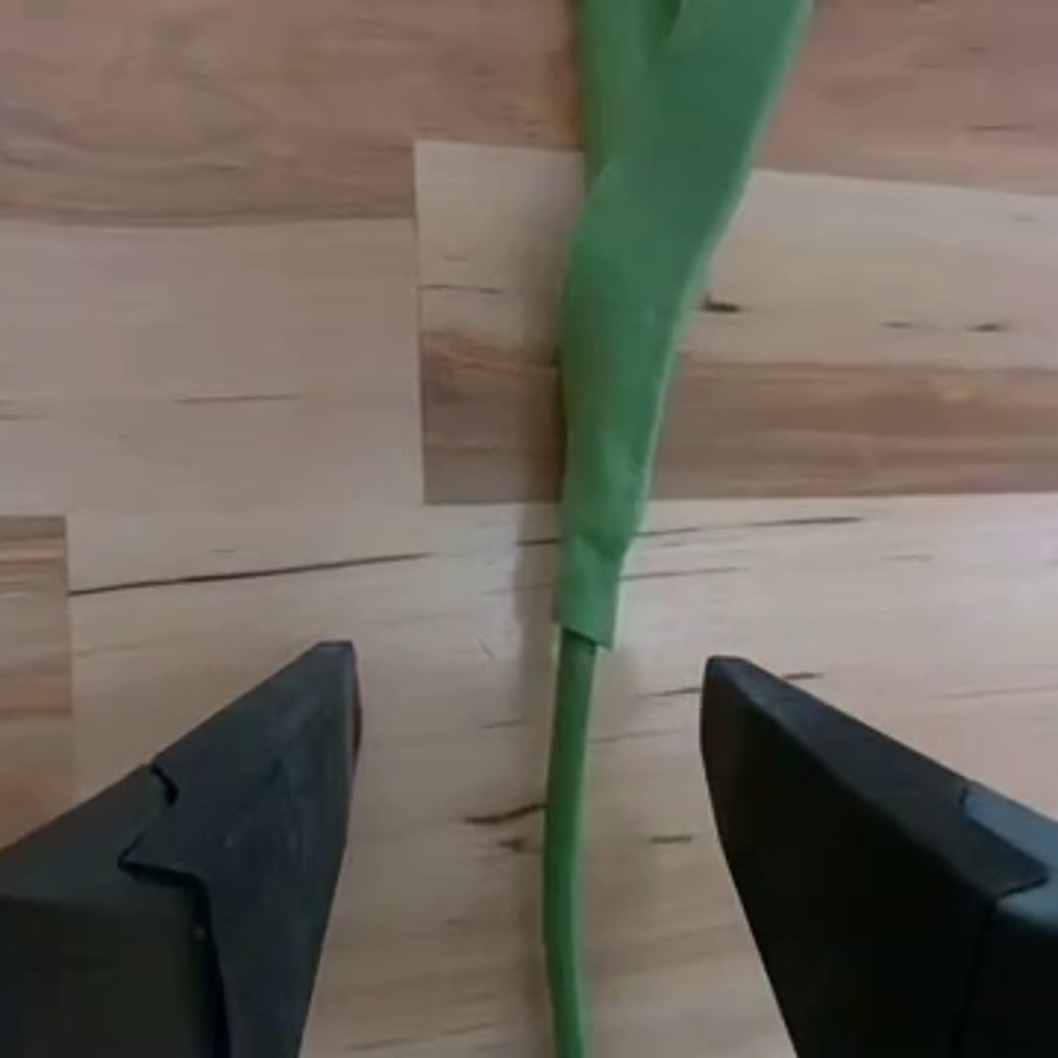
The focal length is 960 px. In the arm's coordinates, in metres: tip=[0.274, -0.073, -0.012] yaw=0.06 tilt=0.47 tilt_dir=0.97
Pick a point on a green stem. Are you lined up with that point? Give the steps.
Green stem: at (571, 853)
Spot straight below the gripper: (541, 701)
Offset right in the picture ≈ 0.000 m
Offset up in the picture ≈ -0.015 m
Picture right, in the arm's axes = (cos(yaw), sin(yaw)) = (cos(0.06), sin(0.06)) = (0.998, 0.060)
Picture up, in the arm's axes = (-sin(yaw), cos(yaw)) = (-0.060, 0.998)
Move = offset right * picture right + offset up * picture up = 0.000 * (0.998, 0.060) + (-0.015) * (-0.060, 0.998) = (0.001, -0.015) m
Goal = tip + move = (0.274, -0.073) + (0.001, -0.015) = (0.275, -0.088) m
Length of the move = sqrt(0.001^2 + (-0.015)^2) = 0.015 m
Lined up (within 0.02 m)? 0.015 < 0.02, so yes
